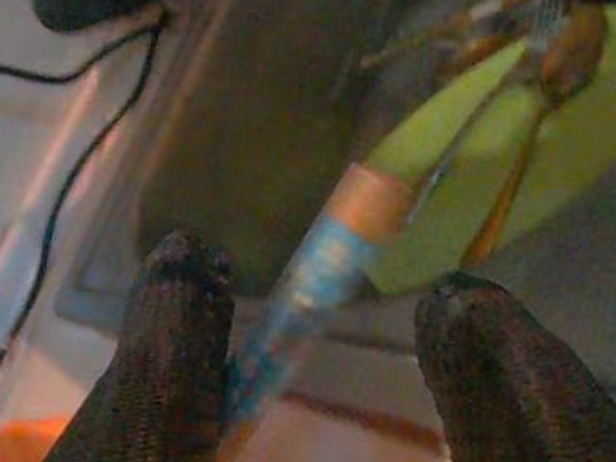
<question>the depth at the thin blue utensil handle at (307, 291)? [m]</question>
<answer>About 0.095 meters.</answer>
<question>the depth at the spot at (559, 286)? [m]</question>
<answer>About 0.157 meters.</answer>
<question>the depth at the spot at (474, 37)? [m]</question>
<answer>About 0.496 meters.</answer>
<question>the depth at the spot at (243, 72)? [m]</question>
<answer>About 0.471 meters.</answer>
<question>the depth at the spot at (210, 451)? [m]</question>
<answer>About 0.079 meters.</answer>
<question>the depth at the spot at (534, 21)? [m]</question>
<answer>About 0.441 meters.</answer>
